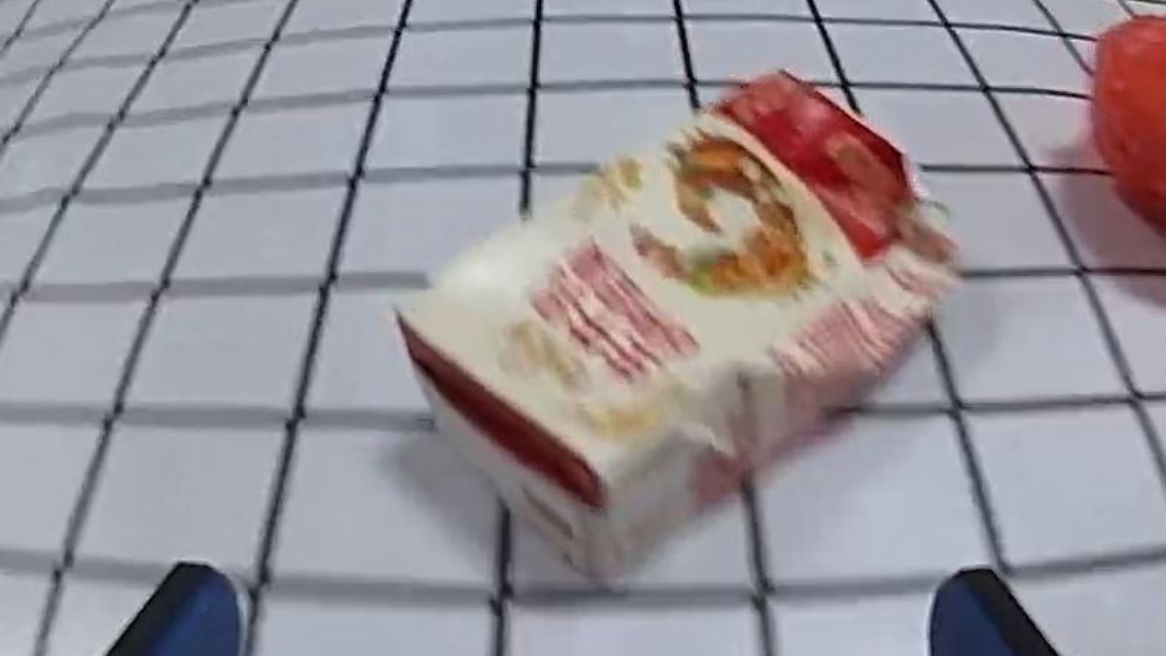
In mm, what is the displacement from the camera's optical center to the snack wrapper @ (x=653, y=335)? Use the axes x forward, y left, z up.
157, -14, -2
